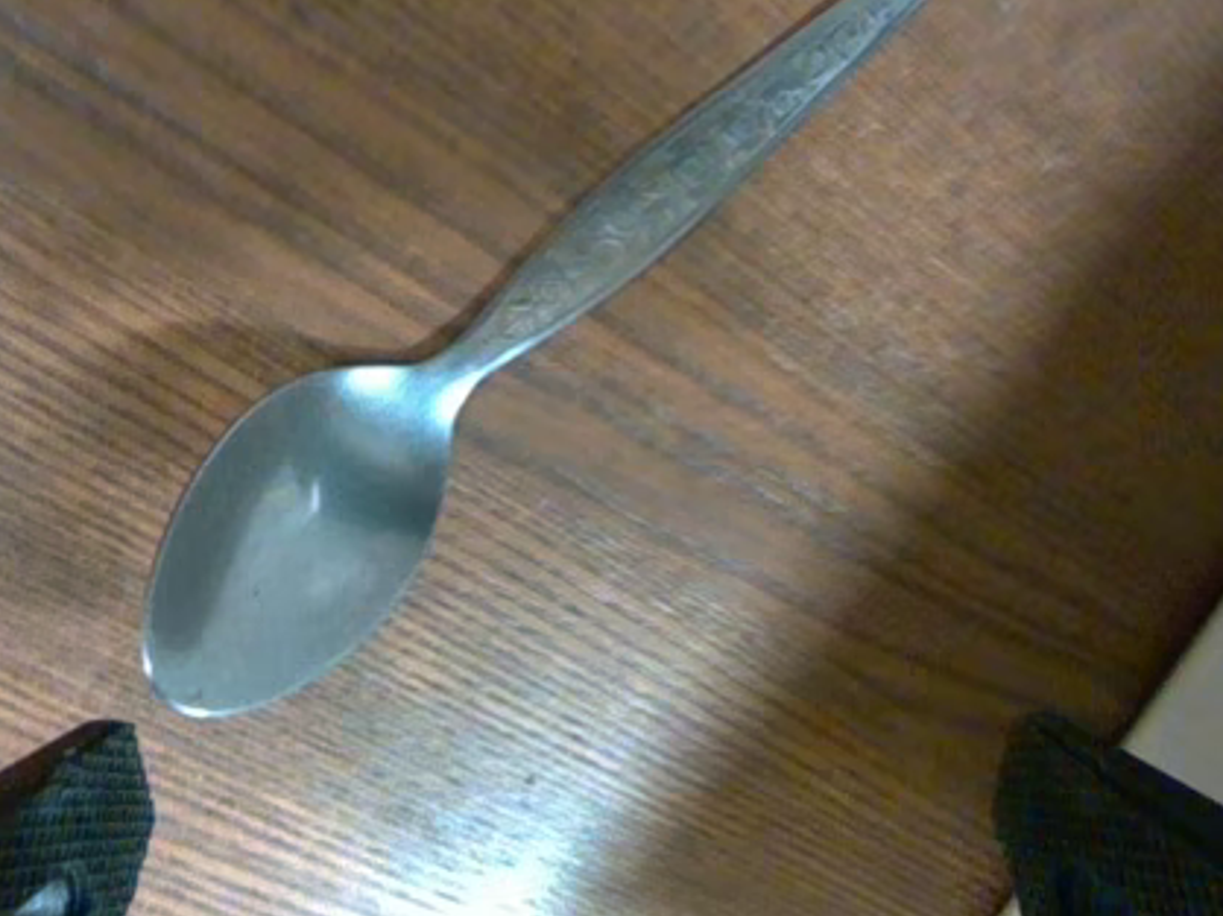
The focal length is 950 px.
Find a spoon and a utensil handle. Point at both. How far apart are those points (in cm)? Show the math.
Spoon: pixel (294, 548), depth ≈ 11.4 cm
Utensil handle: pixel (645, 209), depth ≈ 12.3 cm
Difference in the image plane ≈ 6.1 cm
Depth difference = 12.3 − 11.4 = 0.9 cm
Straight-line distance = √(difference in the image plane² + depth difference²) = √(6.1² + 0.9²) = 6.2 cm
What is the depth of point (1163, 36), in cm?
14.4
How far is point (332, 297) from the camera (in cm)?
11.4
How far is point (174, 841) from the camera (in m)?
0.119
